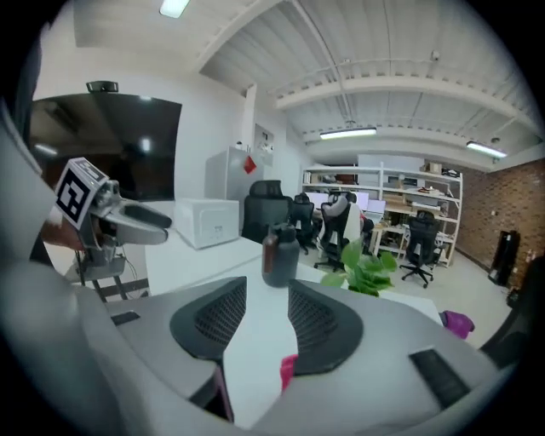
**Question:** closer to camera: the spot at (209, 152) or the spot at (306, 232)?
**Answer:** spot at (209, 152)

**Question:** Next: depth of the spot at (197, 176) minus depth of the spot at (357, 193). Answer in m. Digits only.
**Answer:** -0.76

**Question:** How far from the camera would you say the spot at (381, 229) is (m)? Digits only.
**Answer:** 1.57

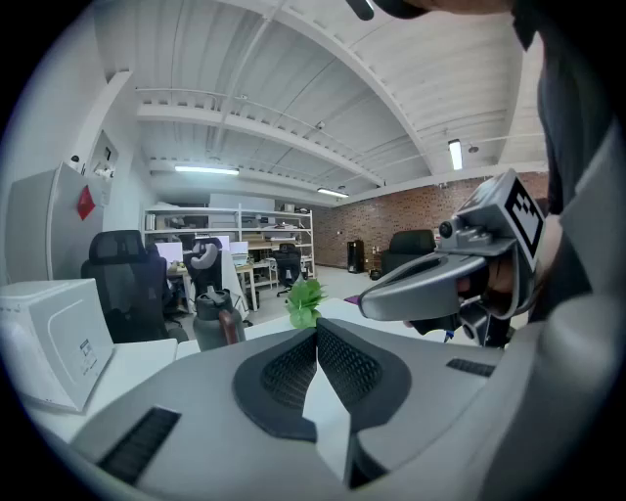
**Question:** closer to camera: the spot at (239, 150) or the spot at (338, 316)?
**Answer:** spot at (338, 316)

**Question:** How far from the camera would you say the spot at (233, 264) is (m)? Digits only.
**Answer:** 1.43

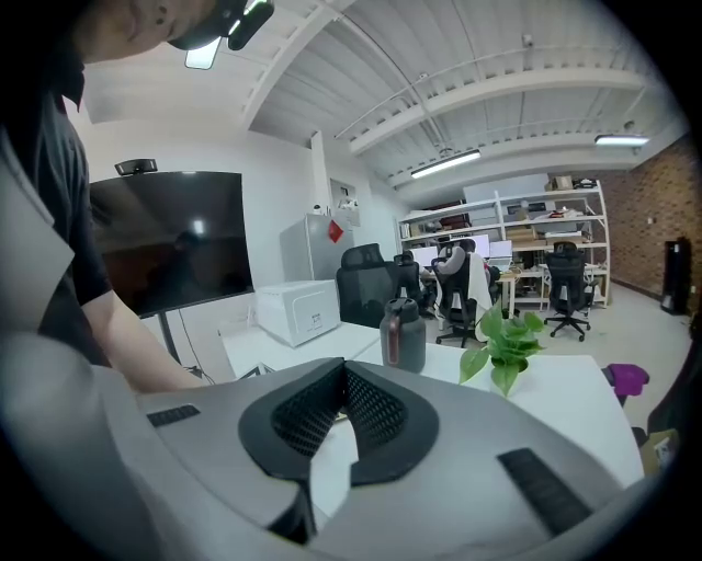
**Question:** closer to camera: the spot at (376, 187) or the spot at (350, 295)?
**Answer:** spot at (350, 295)

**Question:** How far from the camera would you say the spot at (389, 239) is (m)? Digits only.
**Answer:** 3.11

